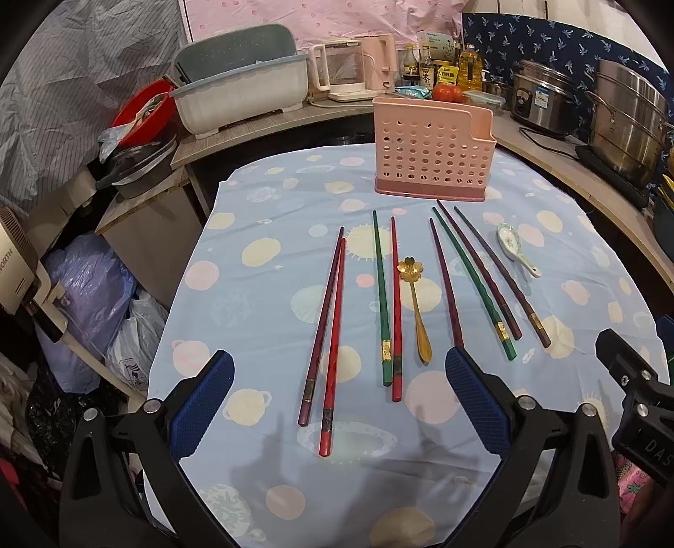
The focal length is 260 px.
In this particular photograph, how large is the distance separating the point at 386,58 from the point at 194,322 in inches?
38.05

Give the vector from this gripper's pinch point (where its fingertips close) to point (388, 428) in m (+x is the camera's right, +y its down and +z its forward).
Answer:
(0.039, 0.083, 0.040)

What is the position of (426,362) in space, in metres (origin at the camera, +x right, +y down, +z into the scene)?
(0.074, 0.074, 0.200)

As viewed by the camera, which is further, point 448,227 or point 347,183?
point 347,183

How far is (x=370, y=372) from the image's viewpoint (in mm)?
205

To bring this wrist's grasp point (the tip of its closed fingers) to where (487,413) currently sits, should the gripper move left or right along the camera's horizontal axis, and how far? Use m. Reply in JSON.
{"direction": "right", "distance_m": 0.051}

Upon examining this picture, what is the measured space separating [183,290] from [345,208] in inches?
9.77

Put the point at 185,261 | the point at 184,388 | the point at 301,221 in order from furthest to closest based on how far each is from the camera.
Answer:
the point at 185,261 > the point at 301,221 > the point at 184,388

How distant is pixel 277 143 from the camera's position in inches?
25.82

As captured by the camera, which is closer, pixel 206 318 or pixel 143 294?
pixel 206 318

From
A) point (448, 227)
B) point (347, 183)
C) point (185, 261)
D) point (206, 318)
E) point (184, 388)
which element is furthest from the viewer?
point (185, 261)

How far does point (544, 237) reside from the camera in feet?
0.97

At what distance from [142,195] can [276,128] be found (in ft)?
1.52

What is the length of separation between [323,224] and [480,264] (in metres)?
0.21

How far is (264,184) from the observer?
1.474ft

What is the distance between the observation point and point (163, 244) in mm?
681

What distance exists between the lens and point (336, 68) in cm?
79.9

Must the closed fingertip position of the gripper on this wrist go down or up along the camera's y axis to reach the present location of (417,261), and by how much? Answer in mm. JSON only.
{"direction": "up", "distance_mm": 49}

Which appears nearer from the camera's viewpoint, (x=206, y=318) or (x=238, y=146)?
(x=206, y=318)

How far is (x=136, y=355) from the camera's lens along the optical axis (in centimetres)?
67.7

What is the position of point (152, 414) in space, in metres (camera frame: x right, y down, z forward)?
(-0.057, 0.044, 0.056)

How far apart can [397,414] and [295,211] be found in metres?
0.30

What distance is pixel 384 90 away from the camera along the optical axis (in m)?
0.78

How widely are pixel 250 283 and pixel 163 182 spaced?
0.62m

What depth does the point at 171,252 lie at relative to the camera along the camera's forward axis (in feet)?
2.34

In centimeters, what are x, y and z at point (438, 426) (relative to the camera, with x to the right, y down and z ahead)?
(7.8, 11.8, 16.5)

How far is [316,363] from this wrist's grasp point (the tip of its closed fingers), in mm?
95
